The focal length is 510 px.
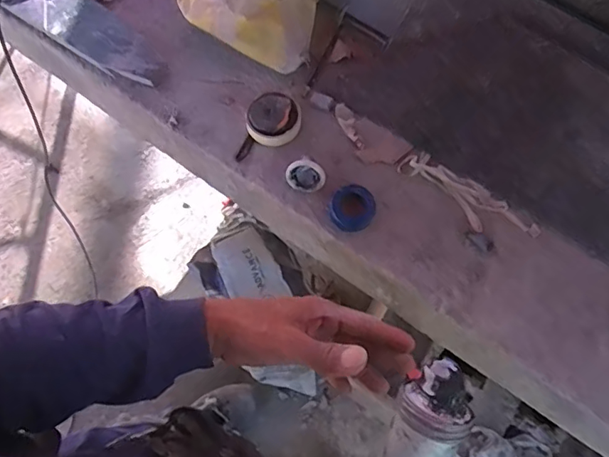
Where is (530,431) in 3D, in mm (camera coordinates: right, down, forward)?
(436, 391, 1007)

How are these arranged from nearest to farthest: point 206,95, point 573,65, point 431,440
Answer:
1. point 431,440
2. point 573,65
3. point 206,95

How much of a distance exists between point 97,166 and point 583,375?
138.3 cm

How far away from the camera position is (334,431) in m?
1.318

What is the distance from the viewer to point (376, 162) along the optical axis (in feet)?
2.499

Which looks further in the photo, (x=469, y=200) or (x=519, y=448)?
(x=519, y=448)

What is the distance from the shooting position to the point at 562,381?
69.2cm

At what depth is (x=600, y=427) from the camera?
2.259ft

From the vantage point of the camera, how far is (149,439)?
0.524 metres

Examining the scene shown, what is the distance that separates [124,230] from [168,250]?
0.149 m

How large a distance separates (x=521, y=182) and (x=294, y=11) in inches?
16.27

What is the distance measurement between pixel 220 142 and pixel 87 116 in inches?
39.66

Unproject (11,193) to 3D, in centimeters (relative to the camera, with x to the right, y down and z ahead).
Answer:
(-88.7, -10.5, 152.7)

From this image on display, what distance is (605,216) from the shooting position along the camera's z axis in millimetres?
732

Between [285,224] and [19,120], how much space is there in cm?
125.7

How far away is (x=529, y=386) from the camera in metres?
0.720

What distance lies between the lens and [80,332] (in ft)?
1.358

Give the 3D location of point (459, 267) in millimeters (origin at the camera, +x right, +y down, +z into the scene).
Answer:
(215, 54, 718)

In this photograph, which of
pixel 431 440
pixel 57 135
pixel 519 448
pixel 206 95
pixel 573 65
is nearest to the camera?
pixel 431 440

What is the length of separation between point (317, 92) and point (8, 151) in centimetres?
121.6

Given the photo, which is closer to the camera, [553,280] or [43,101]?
[553,280]

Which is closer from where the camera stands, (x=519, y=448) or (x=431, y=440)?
(x=431, y=440)

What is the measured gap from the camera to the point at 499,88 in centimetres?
72.9
